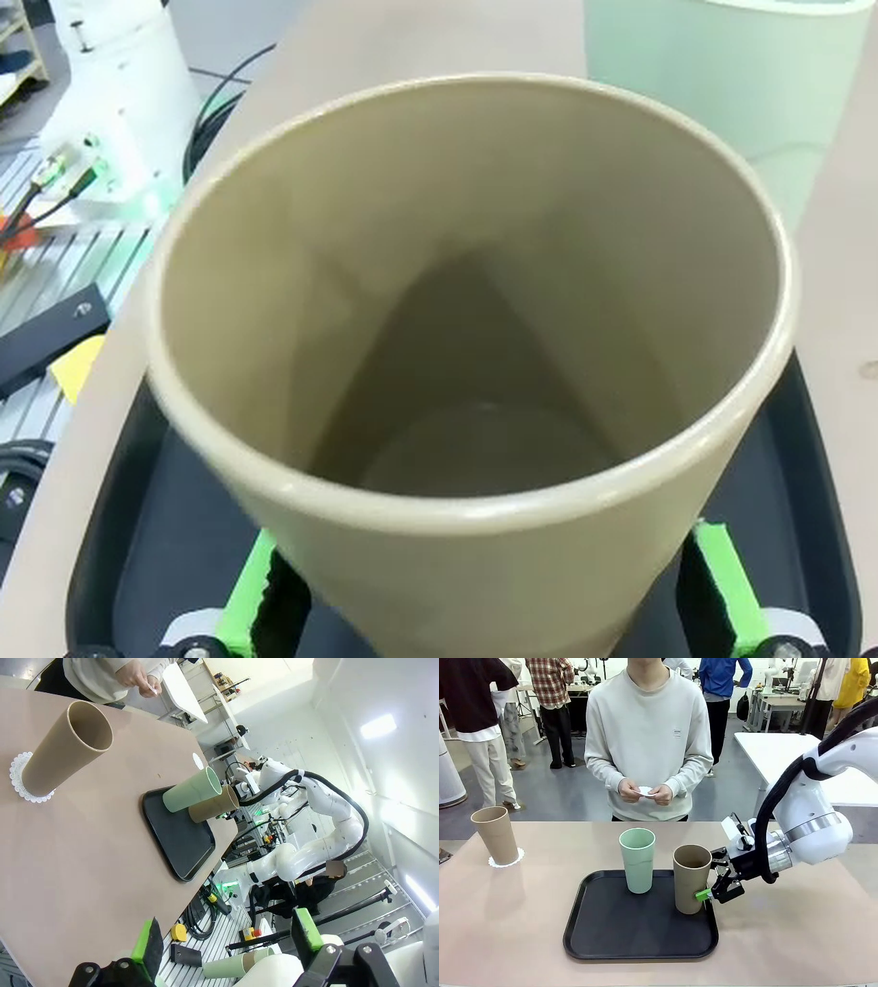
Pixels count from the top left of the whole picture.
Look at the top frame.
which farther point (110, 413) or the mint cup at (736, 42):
Point (110, 413)
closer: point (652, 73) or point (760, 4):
Point (760, 4)
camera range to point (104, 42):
0.545 metres
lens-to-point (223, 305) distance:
0.104 metres
